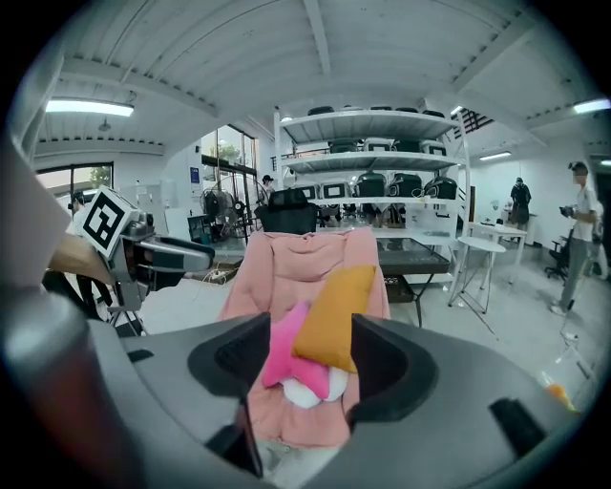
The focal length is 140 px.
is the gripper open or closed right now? The gripper is open, with a gap between its two fingers.
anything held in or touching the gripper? It doesn't look like the gripper is holding anything.
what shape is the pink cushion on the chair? Star-shaped
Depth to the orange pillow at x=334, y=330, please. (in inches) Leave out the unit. 13.1
